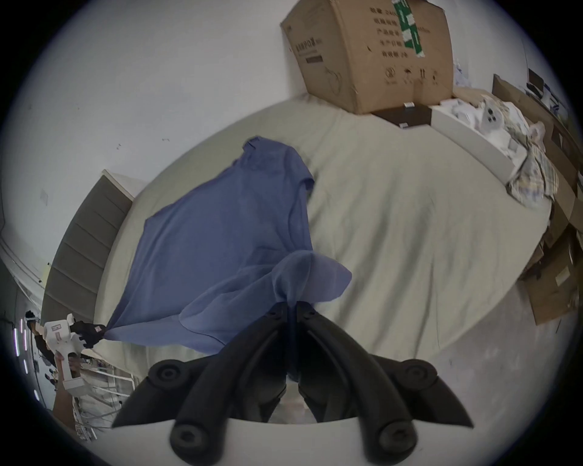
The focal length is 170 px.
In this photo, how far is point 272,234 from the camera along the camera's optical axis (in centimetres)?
26.6

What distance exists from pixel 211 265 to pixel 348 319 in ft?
0.769

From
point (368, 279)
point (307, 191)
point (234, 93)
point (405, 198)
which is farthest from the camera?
point (234, 93)

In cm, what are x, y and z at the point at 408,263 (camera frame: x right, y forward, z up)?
(15.1, 18.8, -3.9)

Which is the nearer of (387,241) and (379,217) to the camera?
(387,241)

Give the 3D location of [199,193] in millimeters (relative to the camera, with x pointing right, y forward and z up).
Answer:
(-253, 426, 110)

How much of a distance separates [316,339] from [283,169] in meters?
0.340

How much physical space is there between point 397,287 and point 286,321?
165 millimetres

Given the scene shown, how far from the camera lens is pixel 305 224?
25.5 centimetres

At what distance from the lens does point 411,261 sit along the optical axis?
0.187 m

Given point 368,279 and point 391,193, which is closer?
point 368,279

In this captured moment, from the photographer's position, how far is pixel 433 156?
0.265 metres

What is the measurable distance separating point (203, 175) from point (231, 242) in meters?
0.379

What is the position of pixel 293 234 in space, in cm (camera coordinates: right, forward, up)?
(0.3, 25.0, -0.2)

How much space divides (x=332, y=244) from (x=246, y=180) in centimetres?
24.8

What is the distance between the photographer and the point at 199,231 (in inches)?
13.49

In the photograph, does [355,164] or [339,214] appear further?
[355,164]

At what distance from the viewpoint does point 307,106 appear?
621mm

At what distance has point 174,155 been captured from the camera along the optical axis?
35.75 inches

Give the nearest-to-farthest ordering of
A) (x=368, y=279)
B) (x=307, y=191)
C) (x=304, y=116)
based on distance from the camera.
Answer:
1. (x=368, y=279)
2. (x=307, y=191)
3. (x=304, y=116)

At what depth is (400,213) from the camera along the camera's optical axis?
0.753 feet

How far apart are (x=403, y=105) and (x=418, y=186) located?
45.4 centimetres

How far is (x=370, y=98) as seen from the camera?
16.00 inches
